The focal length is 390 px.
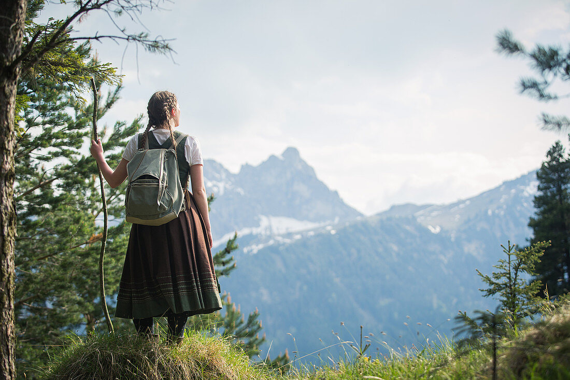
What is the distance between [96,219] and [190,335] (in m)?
7.47

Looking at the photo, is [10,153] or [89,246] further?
[89,246]

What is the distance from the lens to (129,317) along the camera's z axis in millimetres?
2910

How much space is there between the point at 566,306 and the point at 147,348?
9.35 ft

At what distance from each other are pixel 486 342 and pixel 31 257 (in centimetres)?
897

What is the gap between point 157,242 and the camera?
294 cm

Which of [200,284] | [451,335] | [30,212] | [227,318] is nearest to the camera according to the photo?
[200,284]

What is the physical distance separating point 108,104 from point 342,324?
7467mm

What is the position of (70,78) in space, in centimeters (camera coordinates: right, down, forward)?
(-206, -107, 376)

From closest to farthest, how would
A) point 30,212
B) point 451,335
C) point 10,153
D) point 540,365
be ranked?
point 540,365 → point 10,153 → point 451,335 → point 30,212

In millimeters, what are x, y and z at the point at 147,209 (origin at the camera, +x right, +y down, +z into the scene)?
(-959, 137, 2727)

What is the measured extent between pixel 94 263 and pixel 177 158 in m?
7.04

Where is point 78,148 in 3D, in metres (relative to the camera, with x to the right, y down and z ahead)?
(-4.71, -0.95, 8.92)

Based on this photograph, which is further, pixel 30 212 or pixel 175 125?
pixel 30 212

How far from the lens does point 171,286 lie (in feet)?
9.35

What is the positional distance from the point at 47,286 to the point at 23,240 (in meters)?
1.61

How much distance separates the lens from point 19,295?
27.7ft

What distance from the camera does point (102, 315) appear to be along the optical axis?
968 cm

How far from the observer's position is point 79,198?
9.32 metres

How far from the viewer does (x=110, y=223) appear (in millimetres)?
11000

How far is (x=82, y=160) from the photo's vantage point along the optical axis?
338 inches

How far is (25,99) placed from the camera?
4605mm

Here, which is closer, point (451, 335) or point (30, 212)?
point (451, 335)
